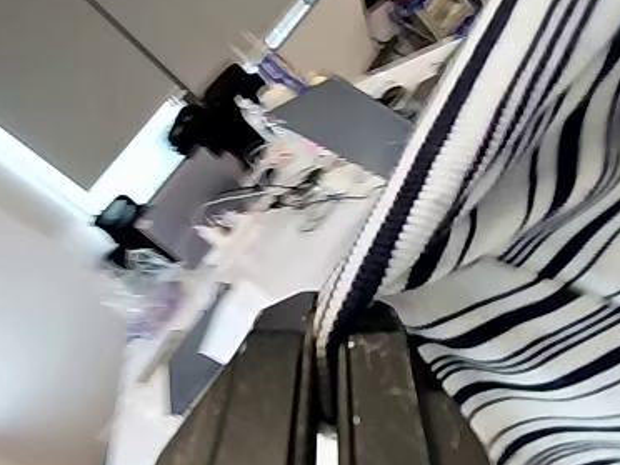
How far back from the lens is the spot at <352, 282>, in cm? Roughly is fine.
8
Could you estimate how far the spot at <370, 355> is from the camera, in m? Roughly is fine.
0.07
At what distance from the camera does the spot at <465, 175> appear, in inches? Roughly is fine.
3
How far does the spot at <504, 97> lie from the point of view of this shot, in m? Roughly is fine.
0.07
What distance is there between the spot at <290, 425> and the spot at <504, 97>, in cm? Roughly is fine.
5
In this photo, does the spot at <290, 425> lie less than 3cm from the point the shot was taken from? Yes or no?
no
